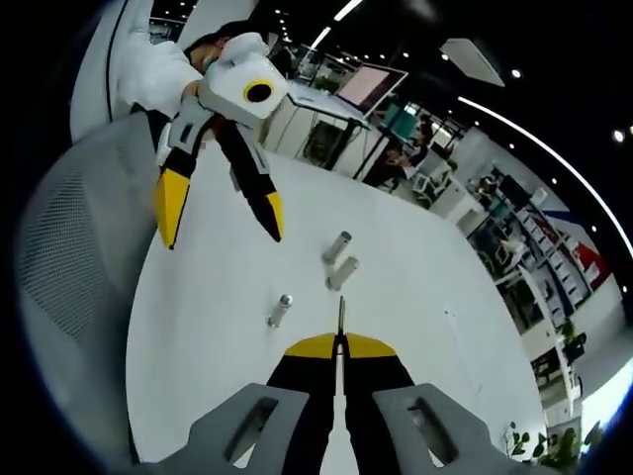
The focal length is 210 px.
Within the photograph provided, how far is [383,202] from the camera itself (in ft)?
2.20

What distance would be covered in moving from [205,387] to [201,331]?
0.219 feet

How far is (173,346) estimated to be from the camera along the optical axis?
0.526 ft

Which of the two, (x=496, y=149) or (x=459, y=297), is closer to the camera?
(x=459, y=297)

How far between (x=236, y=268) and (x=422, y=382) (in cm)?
34.7

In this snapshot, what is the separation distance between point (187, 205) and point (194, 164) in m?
0.22

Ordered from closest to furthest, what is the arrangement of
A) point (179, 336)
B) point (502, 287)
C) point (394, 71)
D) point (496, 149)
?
point (179, 336), point (394, 71), point (502, 287), point (496, 149)

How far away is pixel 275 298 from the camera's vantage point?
272 millimetres

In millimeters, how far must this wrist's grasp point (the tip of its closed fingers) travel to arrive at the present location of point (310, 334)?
148

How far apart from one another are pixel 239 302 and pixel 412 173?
2.53 meters

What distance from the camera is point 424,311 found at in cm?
39.6

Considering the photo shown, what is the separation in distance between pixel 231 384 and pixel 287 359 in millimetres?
159

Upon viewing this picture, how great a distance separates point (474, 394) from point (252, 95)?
0.61m

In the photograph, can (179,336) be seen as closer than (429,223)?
Yes

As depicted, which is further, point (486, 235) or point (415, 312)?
point (486, 235)

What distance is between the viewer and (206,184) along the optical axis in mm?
350

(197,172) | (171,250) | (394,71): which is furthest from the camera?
(394,71)

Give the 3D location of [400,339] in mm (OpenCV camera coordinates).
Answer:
(120, 166, 315)

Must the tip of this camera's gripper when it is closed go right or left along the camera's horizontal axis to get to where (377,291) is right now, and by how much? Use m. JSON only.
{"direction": "right", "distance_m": 0.084}

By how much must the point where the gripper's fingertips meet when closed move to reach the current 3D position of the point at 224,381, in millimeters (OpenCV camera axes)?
(-116, 86, 40)

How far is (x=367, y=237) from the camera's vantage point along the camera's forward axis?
0.48m

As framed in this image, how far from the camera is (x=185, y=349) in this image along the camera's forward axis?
0.17m

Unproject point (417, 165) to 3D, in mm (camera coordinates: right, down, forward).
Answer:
(1069, -922, 2258)

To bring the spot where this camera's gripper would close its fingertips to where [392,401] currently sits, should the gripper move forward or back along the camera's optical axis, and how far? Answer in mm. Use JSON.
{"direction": "back", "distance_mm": 77}

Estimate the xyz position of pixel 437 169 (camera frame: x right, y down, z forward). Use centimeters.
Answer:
(155.5, -104.0, 260.3)

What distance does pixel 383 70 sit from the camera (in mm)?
586

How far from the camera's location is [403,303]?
38.1 cm
